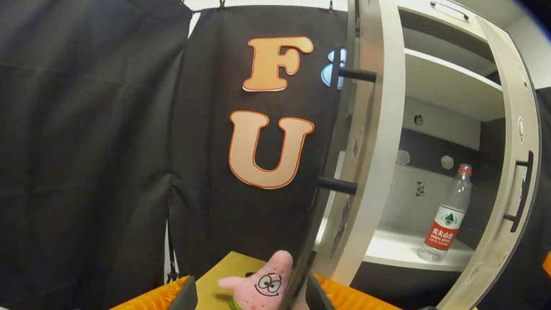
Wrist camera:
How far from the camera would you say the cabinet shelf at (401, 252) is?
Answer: 395 millimetres
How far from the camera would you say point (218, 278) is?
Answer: 623 millimetres
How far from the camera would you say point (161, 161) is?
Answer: 888 millimetres
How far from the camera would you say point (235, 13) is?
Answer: 948 millimetres
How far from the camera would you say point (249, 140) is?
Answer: 853 millimetres
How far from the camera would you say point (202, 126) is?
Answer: 894 millimetres
